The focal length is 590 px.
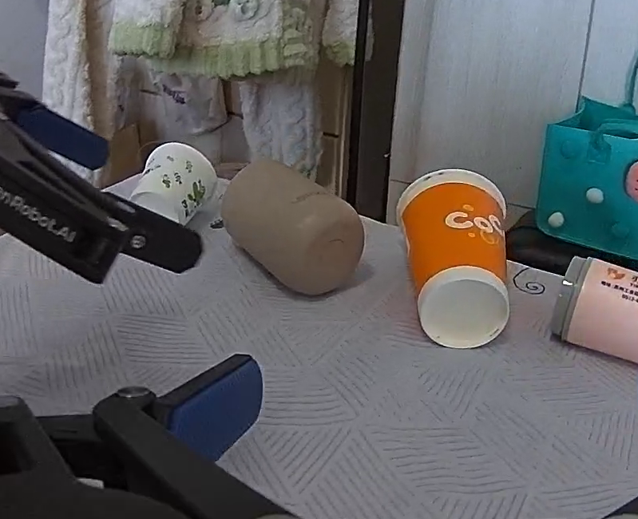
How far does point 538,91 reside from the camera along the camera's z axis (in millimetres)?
1010

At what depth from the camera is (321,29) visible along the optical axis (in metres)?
1.095

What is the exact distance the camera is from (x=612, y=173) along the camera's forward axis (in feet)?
2.664

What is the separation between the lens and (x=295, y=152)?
1289mm

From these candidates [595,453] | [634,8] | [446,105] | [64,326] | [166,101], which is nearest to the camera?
[595,453]

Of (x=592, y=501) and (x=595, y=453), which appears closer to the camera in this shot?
(x=592, y=501)

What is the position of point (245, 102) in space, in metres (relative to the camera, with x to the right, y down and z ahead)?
(-0.165, -0.329, 1.239)

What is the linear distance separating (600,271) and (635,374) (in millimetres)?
79

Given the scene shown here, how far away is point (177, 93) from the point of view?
1465 mm

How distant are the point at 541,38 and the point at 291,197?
2.492 ft

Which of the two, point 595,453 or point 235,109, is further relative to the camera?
point 235,109

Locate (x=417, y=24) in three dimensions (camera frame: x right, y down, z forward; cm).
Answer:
(17.6, -45.1, 107.0)

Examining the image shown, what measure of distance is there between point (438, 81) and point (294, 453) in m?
0.936

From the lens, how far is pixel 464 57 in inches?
41.43

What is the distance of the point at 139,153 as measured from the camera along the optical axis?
1689mm

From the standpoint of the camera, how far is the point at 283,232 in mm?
430

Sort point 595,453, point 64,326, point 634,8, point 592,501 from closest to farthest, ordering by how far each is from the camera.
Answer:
point 592,501 < point 595,453 < point 64,326 < point 634,8

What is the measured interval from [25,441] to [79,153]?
25.0 cm

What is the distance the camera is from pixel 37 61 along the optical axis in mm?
1497

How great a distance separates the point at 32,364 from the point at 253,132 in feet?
3.204

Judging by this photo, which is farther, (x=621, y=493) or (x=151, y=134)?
(x=151, y=134)

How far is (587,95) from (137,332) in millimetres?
899

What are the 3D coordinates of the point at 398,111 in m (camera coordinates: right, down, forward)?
(0.155, -0.296, 1.160)
